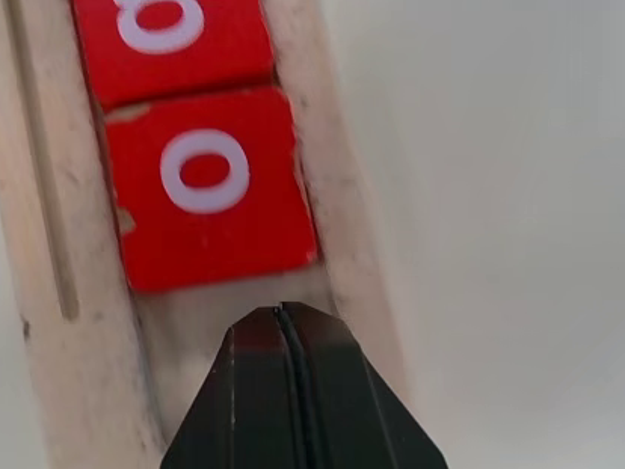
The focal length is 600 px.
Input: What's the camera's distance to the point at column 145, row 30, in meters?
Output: 0.100 meters.
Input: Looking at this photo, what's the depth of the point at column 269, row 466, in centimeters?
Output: 5.9 centimeters.
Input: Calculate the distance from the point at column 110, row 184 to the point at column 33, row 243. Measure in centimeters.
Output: 1.6 centimeters.
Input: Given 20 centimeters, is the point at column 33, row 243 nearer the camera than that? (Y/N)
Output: Y.
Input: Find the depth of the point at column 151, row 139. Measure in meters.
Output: 0.097 meters.
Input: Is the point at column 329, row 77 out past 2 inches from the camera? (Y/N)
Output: Y.
